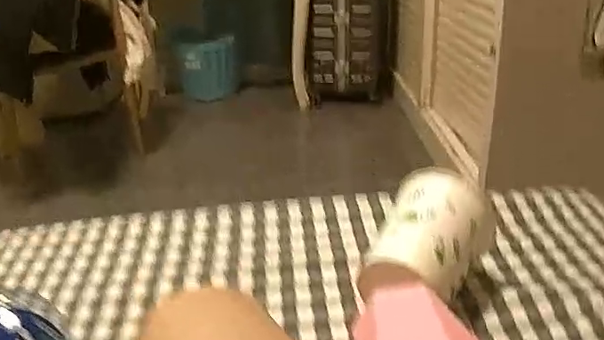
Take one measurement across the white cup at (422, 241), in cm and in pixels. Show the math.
True size ≈ 5.6 cm
Endpoints: (384, 223), (470, 265)
Apparent size = √((470 - 384)² + (265 - 223)²) = 96 px
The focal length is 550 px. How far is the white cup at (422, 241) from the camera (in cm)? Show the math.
Depth = focal length · true size / apparent size = 550 · 5.6 / 96 = 32.1 cm
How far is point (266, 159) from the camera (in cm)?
179.9
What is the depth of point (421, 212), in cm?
31.9
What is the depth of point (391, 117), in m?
2.13
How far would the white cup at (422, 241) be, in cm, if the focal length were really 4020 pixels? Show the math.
Depth = focal length · true size / apparent size = 4020 · 5.6 / 96 = 234.5 cm
